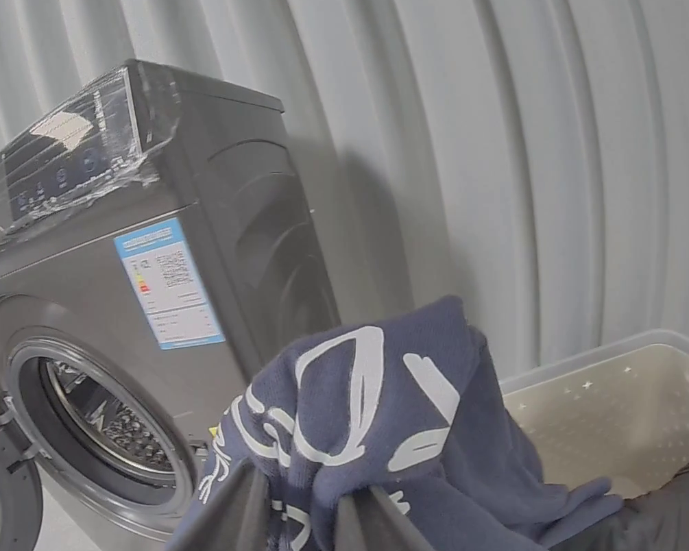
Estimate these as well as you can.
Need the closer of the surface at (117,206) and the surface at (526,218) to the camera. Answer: surface at (117,206)
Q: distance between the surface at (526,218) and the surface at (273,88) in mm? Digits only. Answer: 611
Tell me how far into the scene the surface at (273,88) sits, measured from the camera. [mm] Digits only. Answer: 681
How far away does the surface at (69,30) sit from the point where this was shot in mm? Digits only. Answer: 640
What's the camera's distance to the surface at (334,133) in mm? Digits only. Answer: 769
